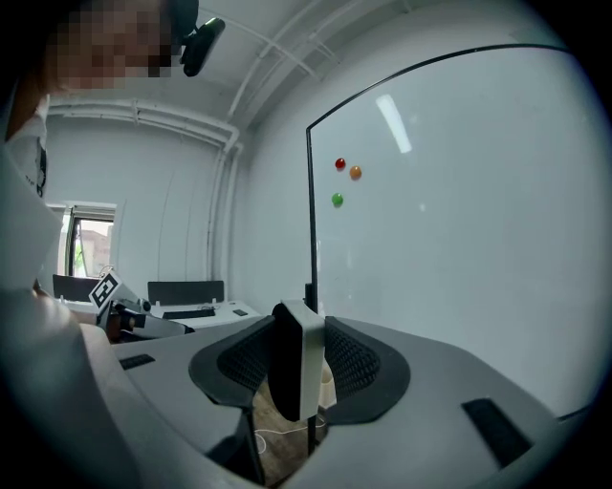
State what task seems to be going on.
A gripper seems to be holding a black-and-white block-like object near a whiteboard, perhaps to place it or wipe the board.

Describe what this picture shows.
A fisheye view of a white-walled room shows a gripper in front of a whiteboard with three round magnets on it, with a person at the left and desks and a window in the background.

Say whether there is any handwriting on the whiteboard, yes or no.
No, there is no visible handwriting on the whiteboard.

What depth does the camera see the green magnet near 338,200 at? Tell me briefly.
35.1 centimetres or so.

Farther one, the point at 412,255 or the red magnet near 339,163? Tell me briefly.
It would be the red magnet near 339,163.

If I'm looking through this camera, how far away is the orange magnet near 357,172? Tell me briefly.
Roughly 31.3 centimetres from the viewpoint.

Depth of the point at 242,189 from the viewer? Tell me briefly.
Roughly 178.3 centimetres from the viewpoint.

